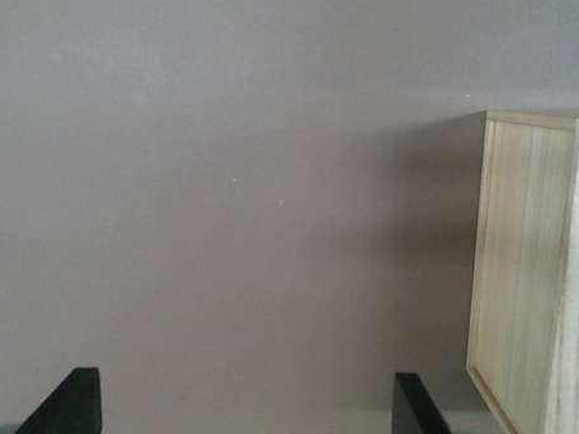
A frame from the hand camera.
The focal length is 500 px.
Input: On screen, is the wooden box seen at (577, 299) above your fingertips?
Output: yes
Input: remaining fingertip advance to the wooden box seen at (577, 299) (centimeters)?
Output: 26.0
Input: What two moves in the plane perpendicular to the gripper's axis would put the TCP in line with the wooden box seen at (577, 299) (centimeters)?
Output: right: 26.7 and down: 3.5
